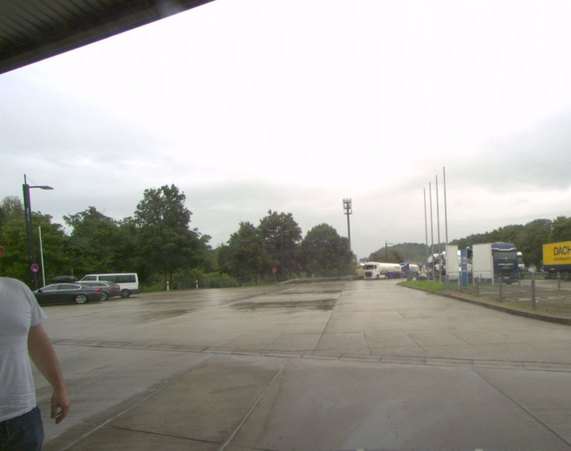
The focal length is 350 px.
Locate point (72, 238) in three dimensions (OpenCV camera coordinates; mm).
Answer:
(-22522, 1926, 44618)

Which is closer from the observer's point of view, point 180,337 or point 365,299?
point 180,337

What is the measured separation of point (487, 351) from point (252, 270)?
53.1 meters

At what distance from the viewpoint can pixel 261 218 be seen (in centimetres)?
6622

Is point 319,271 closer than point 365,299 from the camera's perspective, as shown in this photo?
No

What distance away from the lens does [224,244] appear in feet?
202

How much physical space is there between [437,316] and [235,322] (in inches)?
274

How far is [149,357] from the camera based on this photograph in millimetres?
7849

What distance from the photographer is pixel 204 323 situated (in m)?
12.6

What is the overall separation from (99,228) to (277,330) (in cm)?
4008

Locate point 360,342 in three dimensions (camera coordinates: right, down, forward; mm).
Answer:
(1727, 2686, 7659)

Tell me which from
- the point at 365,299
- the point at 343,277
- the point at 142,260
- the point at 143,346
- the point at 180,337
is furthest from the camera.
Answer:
the point at 343,277

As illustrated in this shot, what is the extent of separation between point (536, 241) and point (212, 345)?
67158 mm

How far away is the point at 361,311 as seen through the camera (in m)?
13.6

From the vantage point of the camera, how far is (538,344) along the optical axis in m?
6.20

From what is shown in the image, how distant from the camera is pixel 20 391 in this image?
76.5 inches

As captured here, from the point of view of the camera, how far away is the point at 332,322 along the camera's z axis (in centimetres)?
1115

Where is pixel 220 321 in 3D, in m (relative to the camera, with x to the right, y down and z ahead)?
(-2.18, 3.43, 12.77)

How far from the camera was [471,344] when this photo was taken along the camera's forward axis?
664 cm

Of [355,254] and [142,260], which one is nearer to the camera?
[142,260]

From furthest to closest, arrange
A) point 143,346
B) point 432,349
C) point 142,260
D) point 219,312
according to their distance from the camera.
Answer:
point 142,260, point 219,312, point 143,346, point 432,349

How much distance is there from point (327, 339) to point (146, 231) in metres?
40.3

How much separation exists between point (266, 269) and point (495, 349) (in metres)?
52.7
